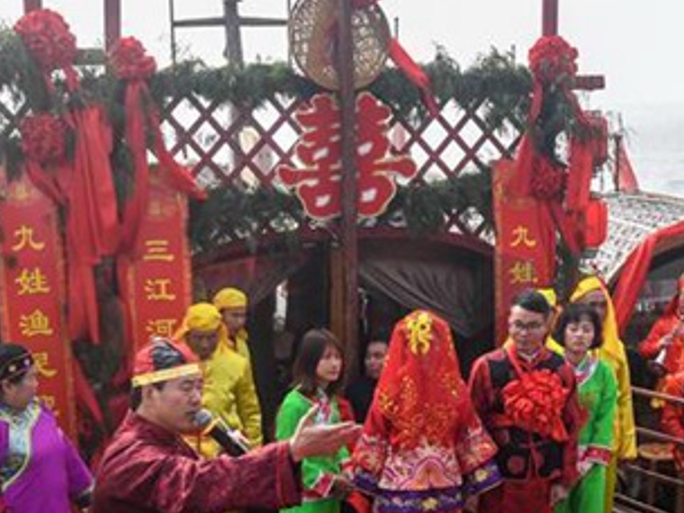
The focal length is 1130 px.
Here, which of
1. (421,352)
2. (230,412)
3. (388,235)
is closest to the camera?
(421,352)

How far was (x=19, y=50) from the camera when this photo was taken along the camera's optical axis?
6547 millimetres

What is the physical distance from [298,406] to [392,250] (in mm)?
2429

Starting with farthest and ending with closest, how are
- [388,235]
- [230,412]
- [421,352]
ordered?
[388,235] → [230,412] → [421,352]

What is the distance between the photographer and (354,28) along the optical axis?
7352 mm

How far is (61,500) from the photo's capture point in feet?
18.3

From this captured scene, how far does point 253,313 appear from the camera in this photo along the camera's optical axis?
7923mm

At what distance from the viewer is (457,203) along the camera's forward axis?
797cm

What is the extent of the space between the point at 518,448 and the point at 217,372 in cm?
185

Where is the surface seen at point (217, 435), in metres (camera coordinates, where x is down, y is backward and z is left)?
(0.92, -5.79, 0.64)

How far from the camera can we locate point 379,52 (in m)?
7.54

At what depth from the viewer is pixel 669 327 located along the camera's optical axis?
8824mm

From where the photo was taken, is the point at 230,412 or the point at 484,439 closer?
the point at 484,439

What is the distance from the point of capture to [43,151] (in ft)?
21.5

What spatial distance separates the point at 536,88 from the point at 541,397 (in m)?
3.04

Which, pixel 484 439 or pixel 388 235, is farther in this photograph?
pixel 388 235

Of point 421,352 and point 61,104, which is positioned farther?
point 61,104

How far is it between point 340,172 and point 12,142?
204 cm

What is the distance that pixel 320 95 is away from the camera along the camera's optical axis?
7.49 metres

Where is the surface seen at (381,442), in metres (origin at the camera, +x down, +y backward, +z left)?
(0.90, -5.46, -0.19)

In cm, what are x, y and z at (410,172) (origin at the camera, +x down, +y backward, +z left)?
(-58, -787, -48)

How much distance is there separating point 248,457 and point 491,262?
16.8 feet

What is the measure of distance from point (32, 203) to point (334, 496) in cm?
248
